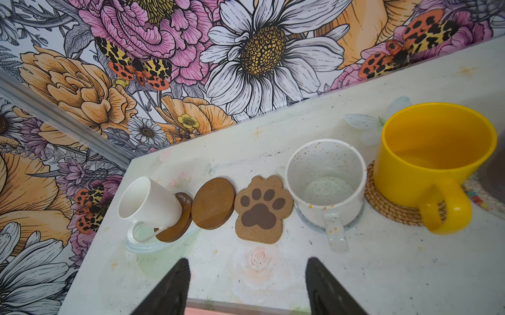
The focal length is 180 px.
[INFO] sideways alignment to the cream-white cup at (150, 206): 0.174 m left.
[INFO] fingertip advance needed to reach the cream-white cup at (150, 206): 0.198 m.
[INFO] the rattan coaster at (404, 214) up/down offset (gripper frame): 0.071 m down.
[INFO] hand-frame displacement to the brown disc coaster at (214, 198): 0.067 m left, then 0.143 m down, then 0.252 m forward.
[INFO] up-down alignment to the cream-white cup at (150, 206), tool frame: 0.118 m down.
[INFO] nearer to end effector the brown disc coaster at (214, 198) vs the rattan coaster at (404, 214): The rattan coaster.
